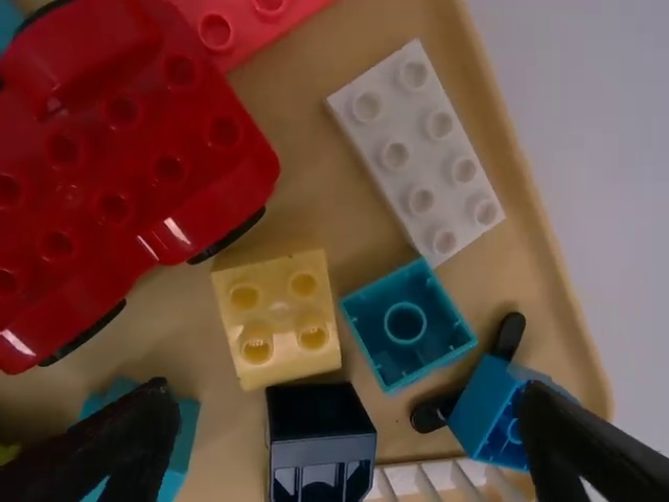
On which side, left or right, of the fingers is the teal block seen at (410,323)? Right.
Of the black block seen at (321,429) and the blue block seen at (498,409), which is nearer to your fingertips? The black block.
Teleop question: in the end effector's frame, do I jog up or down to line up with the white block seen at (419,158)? Up.
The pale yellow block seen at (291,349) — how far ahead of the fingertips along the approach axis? 0.029 m.
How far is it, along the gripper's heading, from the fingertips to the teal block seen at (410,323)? 0.041 m.
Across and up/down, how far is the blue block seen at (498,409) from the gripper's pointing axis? Right by 0.053 m; down by 0.037 m.
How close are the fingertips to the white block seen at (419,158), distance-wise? 0.077 m.
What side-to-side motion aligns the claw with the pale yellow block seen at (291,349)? Left by 0.016 m.
